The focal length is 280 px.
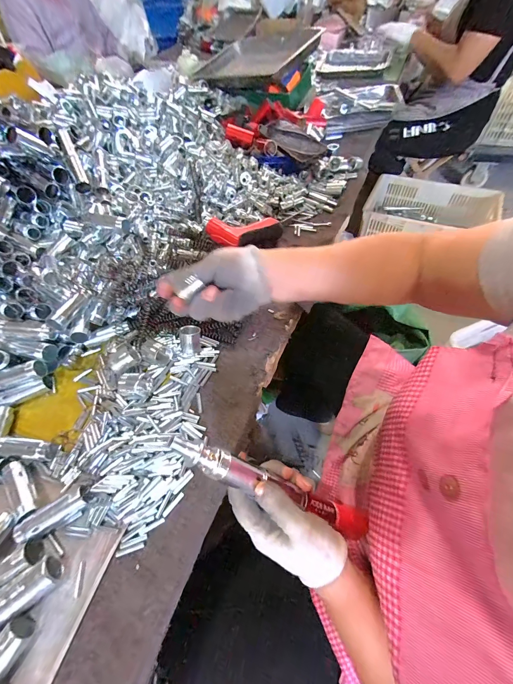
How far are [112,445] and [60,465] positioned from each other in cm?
7.1

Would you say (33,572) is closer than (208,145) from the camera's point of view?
Yes

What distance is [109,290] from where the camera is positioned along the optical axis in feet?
1.404

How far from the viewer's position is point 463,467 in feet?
0.612

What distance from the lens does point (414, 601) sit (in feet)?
0.659

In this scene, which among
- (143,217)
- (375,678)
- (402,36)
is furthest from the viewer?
(402,36)

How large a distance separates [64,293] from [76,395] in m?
0.160

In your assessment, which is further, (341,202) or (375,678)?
(341,202)

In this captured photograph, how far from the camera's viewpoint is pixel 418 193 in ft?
4.129

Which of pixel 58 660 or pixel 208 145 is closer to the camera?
pixel 58 660

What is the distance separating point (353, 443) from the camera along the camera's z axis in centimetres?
50.5

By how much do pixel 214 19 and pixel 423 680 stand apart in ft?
8.025

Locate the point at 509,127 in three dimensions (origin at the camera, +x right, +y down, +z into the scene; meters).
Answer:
(1.233, -1.042, 1.352)

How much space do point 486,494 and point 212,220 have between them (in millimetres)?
489

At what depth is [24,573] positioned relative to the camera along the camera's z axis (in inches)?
10.39

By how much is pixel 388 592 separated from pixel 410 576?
0.024m

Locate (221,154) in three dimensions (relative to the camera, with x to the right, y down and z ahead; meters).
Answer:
(-0.074, -0.399, 0.590)

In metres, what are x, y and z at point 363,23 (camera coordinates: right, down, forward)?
(0.573, -1.702, 1.486)

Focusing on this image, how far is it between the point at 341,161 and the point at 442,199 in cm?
89.7

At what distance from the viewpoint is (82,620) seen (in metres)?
0.257

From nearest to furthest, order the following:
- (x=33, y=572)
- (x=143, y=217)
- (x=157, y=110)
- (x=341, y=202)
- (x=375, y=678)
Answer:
(x=375, y=678) → (x=33, y=572) → (x=143, y=217) → (x=341, y=202) → (x=157, y=110)

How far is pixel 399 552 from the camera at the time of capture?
222 millimetres

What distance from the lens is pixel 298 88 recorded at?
83.9 cm
